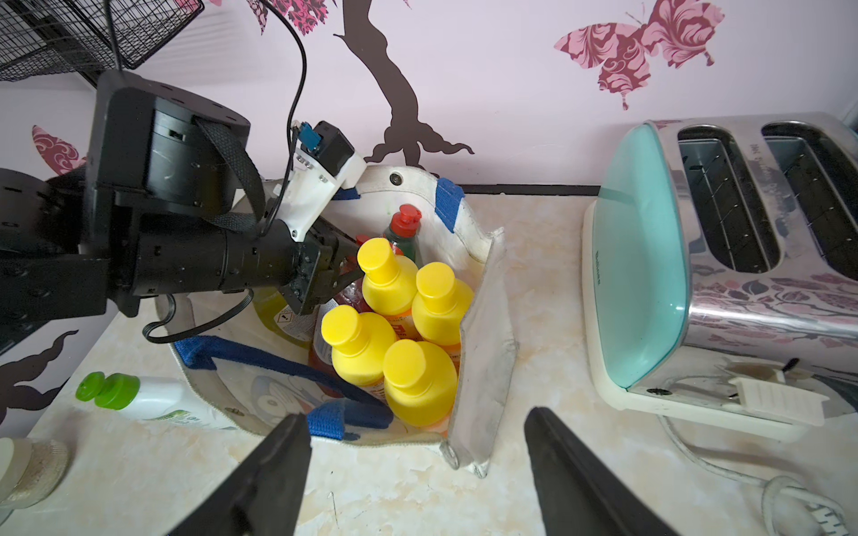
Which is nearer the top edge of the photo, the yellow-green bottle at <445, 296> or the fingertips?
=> the yellow-green bottle at <445, 296>
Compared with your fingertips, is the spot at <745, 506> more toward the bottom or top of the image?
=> bottom
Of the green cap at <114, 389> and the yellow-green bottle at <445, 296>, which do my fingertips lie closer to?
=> the yellow-green bottle
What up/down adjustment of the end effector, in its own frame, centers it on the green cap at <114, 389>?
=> down by 0.152 m
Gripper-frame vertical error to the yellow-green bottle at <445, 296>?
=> down by 0.026 m
